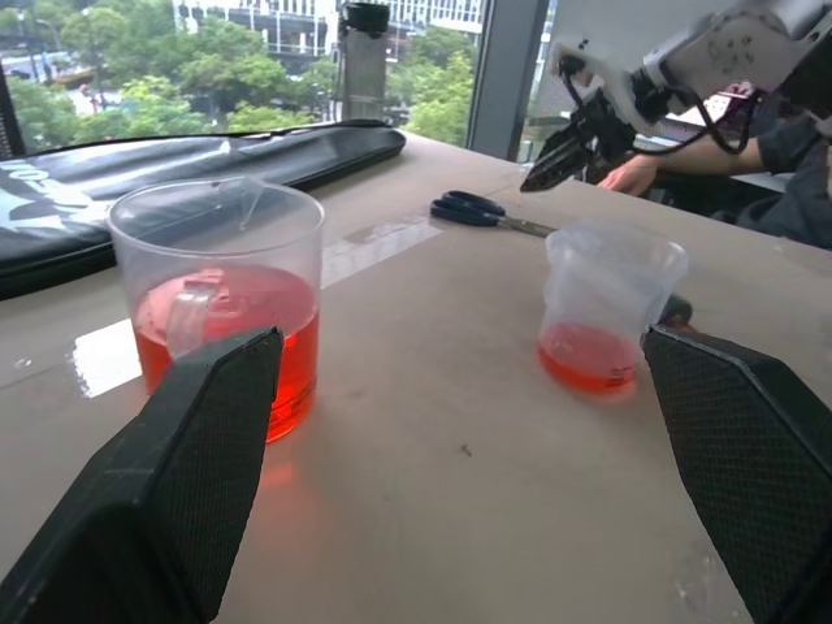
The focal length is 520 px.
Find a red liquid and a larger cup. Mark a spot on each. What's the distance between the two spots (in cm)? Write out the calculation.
Red liquid: at (588, 358), depth: about 29.0 cm
Larger cup: at (217, 256), depth: about 18.3 cm
Gap in the image plane: about 17.2 cm
Depth gap = 29.0 - 18.3 = 10.7 cm
Straight-line distance = sqrt(gap in the image plane^2 + depth gap^2) = sqrt(17.2^2 + 10.7^2) = 20.3 cm
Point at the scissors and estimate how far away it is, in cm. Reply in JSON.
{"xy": [460, 207], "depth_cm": 50.2}
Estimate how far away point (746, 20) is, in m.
0.33
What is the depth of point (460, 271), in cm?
40.9
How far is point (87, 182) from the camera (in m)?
0.43
